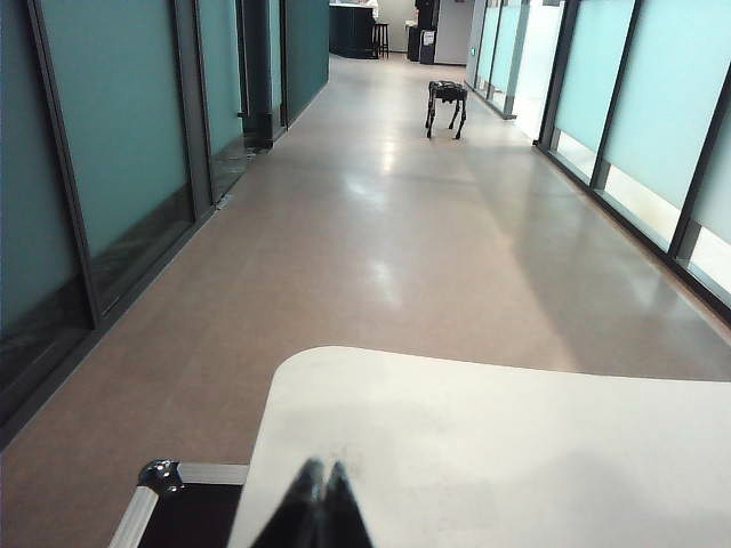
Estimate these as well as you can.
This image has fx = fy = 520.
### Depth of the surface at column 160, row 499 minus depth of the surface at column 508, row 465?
Relative to the surface at column 508, row 465, the surface at column 160, row 499 is further back by 0.24 m.

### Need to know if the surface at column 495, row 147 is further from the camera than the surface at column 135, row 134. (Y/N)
Y

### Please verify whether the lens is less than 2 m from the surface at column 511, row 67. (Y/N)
N

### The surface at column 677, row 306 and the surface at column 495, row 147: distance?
The segment joining the surface at column 677, row 306 and the surface at column 495, row 147 has a length of 2.36 m.

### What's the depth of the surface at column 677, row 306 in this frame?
In camera coordinates, the surface at column 677, row 306 has a depth of 2.02 m.

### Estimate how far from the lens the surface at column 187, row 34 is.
The surface at column 187, row 34 appears at a camera distance of 2.04 m.

